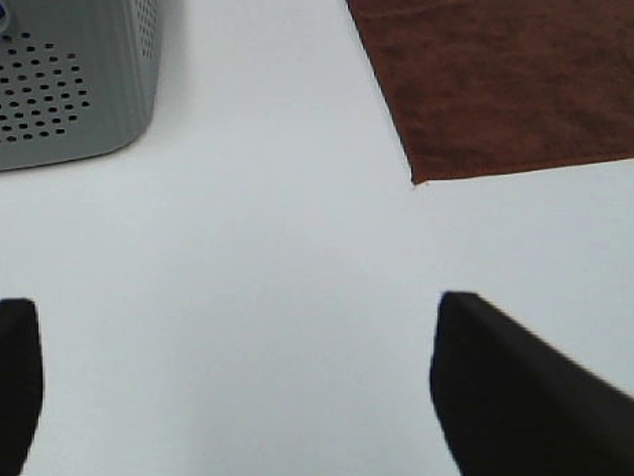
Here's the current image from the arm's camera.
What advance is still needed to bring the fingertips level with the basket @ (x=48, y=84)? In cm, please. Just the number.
30.3
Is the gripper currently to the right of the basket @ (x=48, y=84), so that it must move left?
Yep
